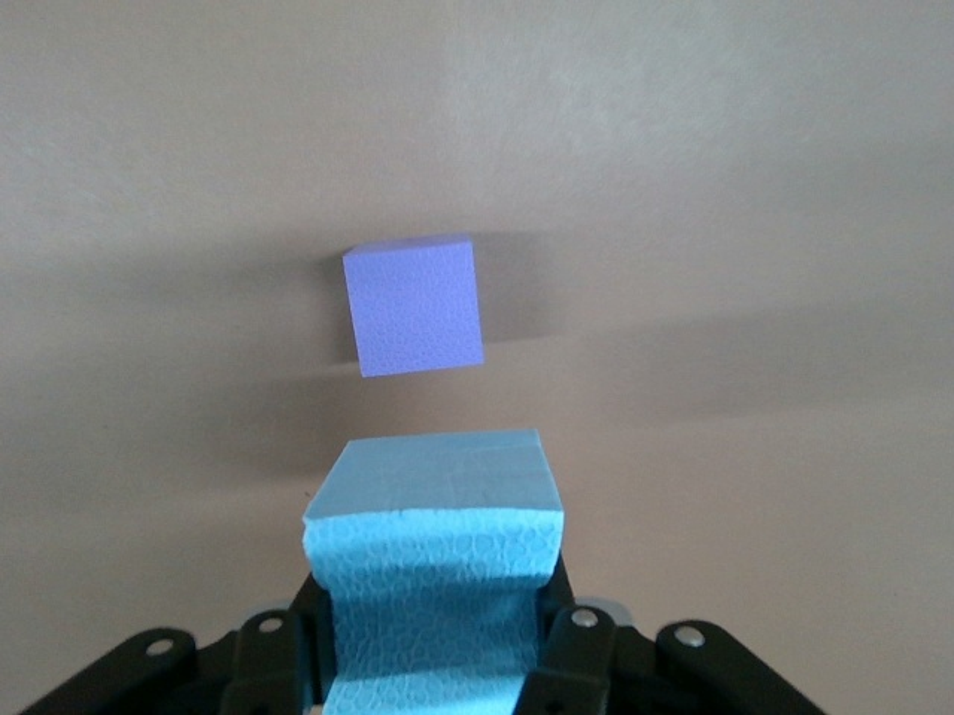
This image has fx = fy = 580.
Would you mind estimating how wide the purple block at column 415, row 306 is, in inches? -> 2.3
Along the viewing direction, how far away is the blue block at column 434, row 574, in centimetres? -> 14.0
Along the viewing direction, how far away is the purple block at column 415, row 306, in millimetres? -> 267
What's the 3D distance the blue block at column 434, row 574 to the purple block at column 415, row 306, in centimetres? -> 14.9
